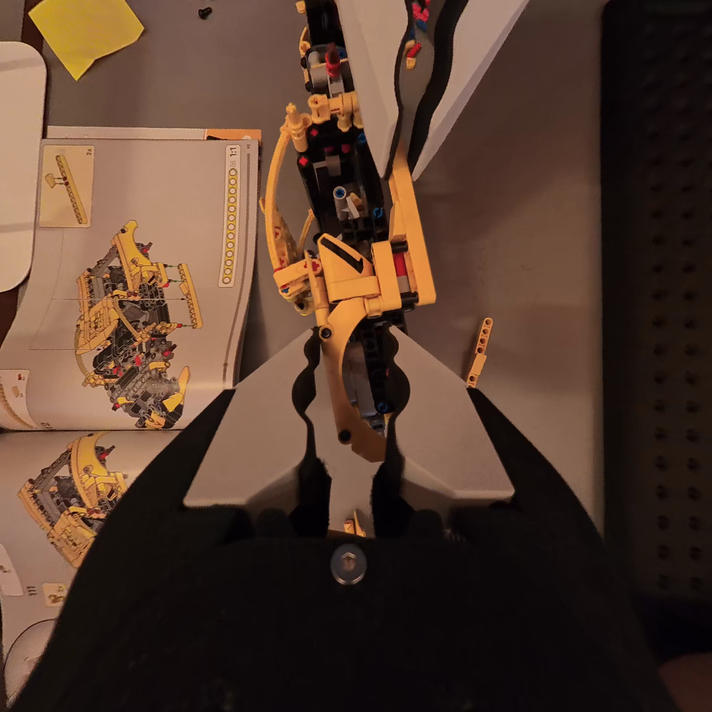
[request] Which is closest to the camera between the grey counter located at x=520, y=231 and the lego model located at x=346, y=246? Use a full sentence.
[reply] The grey counter located at x=520, y=231 and the lego model located at x=346, y=246 differ in depth, and the closer of them is the lego model.
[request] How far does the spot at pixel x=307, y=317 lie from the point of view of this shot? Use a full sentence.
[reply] Seen from the camera, the spot at pixel x=307, y=317 lies at a depth of 0.254 m.
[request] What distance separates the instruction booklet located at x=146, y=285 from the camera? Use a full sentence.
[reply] The scene depth at the instruction booklet located at x=146, y=285 is 0.250 m.
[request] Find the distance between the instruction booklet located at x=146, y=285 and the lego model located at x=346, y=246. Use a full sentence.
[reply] The segment joining the instruction booklet located at x=146, y=285 and the lego model located at x=346, y=246 has a length of 0.208 m.
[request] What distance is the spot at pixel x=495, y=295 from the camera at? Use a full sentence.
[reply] The spot at pixel x=495, y=295 sits 0.254 m from the camera.
